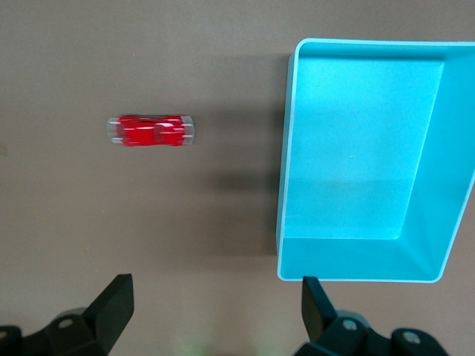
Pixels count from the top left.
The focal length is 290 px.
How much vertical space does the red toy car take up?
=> It stands 2.9 centimeters high.
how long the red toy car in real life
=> 13.2 centimeters.
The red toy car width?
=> Around 4.3 centimeters, I'd say.
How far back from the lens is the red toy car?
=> 40.7 centimeters from the camera.
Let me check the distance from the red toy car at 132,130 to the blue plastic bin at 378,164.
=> They're about 38.0 centimeters apart.
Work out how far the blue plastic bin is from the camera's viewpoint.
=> The blue plastic bin sits about 45.7 centimeters away.
